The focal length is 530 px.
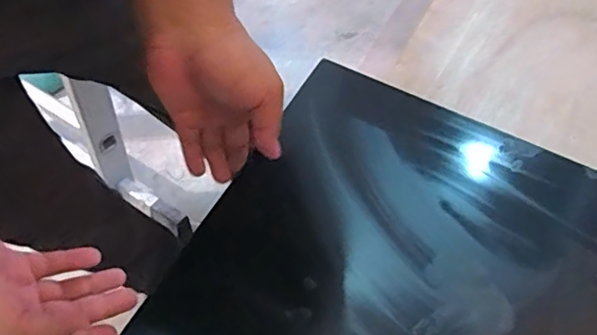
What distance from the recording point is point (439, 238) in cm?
45.3

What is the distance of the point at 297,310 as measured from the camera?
442mm

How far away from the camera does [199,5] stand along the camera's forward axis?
0.36 m

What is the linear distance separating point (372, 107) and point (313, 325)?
21.7 cm

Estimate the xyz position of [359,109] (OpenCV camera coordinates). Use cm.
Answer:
(6.1, -5.8, 52.6)

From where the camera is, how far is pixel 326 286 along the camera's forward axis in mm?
447

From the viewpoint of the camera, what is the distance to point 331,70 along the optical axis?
0.55 m

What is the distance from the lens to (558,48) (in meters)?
0.57

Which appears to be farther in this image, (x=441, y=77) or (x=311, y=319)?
(x=441, y=77)

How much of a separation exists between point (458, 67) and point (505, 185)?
16.3cm

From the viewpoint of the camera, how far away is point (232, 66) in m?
0.37

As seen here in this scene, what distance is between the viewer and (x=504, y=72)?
56.2cm

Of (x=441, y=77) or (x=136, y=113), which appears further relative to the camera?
(x=136, y=113)

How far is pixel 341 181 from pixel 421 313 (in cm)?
13.6

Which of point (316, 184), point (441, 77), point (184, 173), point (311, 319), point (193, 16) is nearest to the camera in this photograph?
point (193, 16)

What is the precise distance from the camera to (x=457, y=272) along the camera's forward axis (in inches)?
17.19

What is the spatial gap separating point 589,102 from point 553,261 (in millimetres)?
197

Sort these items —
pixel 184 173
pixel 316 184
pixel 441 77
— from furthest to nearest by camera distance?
pixel 184 173 → pixel 441 77 → pixel 316 184

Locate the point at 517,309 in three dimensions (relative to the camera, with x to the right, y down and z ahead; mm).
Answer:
(174, 113, 418)

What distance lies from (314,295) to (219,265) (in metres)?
0.09

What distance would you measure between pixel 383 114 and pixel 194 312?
0.820 feet

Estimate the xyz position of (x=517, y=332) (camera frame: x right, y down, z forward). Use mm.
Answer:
(170, 129, 410)
